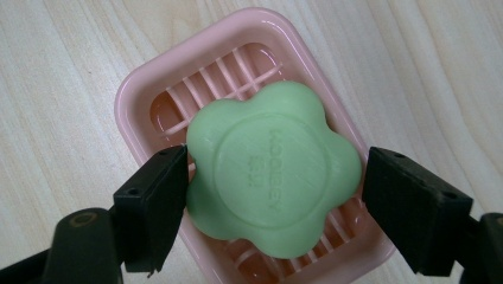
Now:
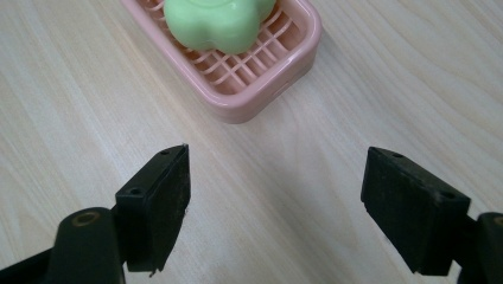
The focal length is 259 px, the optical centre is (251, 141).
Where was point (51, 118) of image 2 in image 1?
[13, 236]
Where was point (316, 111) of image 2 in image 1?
out of view
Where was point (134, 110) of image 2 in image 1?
hidden
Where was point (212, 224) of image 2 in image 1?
out of view
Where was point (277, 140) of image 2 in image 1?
out of view
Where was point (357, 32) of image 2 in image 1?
hidden
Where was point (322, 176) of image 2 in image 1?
out of view
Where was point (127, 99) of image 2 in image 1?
hidden
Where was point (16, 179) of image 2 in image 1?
out of view
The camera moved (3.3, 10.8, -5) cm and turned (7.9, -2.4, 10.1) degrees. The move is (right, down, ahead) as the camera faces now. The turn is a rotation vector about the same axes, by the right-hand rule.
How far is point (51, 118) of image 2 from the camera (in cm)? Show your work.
Same point in image 1: (13, 236)
Lens distortion: small
Corrected for the turn = (13, 236) rotated by (-7.9, 2.4, -10.1) degrees = (40, 316)
Parallax in y = 316 - 118 = 198 px
Pixels from centre = 316 - 141 = 175 px
Depth = (focal length * move down - pixels from centre * move ahead) / parallax = (259 * 10.8 - 175 * (-5)) / 198 = (2797.2 - (-875)) / 198 = 3672.2 / 198 = 18.5 cm
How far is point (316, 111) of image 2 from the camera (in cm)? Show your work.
Same point in image 1: out of view, so can't triangulate
Estimated depth: about 17.4 cm
